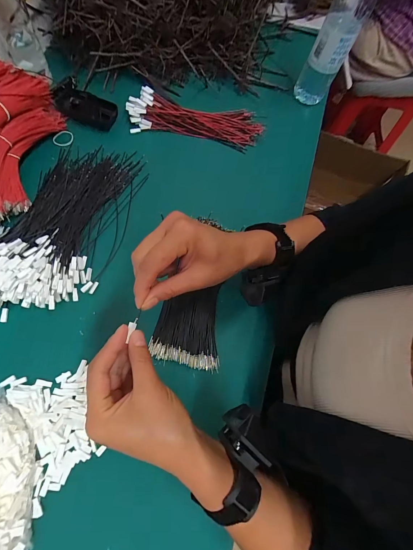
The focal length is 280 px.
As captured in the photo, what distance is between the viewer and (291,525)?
0.271 metres

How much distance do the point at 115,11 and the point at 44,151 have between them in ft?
0.899

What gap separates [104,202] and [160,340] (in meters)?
0.250

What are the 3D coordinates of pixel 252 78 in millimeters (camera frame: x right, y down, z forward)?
(96, -423, 628)

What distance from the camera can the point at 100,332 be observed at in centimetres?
39.9

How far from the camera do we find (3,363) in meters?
0.364

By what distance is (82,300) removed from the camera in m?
0.406

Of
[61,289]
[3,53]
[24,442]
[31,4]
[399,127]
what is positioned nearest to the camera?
[24,442]

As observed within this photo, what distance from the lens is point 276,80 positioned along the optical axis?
2.158 feet

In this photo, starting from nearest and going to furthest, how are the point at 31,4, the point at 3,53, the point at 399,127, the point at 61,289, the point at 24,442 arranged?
the point at 24,442
the point at 61,289
the point at 3,53
the point at 31,4
the point at 399,127

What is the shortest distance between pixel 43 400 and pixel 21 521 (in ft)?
0.390

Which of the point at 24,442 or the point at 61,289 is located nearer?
the point at 24,442

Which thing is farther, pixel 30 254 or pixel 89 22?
pixel 89 22

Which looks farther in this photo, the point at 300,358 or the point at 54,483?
the point at 300,358

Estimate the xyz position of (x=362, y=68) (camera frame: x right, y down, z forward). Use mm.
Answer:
(590, -790, 1144)

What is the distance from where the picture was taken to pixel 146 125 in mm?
540

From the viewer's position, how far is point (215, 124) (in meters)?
0.561

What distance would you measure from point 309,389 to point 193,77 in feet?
2.082

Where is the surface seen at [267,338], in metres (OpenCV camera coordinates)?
(0.087, 0.093, 0.418)

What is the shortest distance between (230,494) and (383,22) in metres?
1.469

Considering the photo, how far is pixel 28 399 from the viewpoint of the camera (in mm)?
341

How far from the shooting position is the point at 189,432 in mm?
229

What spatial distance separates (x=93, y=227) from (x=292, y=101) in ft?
1.698
